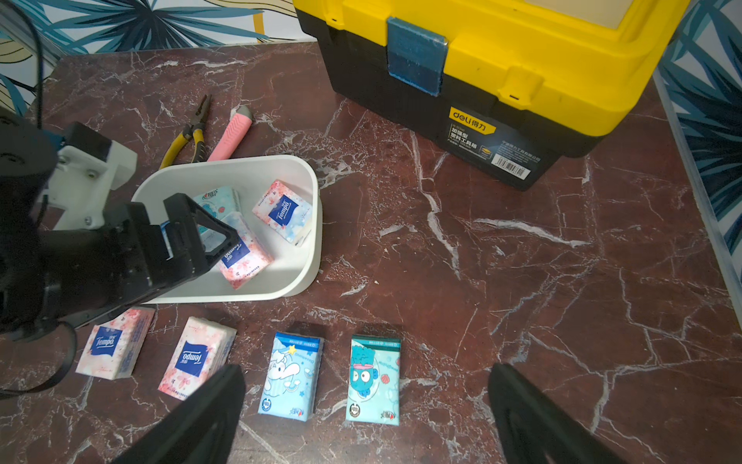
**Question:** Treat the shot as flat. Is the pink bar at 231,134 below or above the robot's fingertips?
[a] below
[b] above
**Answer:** [b]

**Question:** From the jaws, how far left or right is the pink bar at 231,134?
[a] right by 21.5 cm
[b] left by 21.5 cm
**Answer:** [b]

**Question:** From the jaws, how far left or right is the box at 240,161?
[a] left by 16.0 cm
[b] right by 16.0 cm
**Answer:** [a]

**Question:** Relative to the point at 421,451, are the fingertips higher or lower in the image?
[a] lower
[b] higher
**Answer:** [b]

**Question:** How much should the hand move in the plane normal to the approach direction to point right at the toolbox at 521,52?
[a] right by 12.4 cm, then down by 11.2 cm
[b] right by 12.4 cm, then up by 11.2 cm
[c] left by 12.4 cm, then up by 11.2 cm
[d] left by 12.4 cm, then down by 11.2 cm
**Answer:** [b]

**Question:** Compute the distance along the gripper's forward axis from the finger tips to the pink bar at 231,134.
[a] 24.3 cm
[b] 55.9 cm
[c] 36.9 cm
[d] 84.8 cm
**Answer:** [c]

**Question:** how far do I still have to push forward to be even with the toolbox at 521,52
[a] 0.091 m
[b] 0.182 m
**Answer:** [b]

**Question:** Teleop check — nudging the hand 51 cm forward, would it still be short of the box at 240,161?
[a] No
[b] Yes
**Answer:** [a]

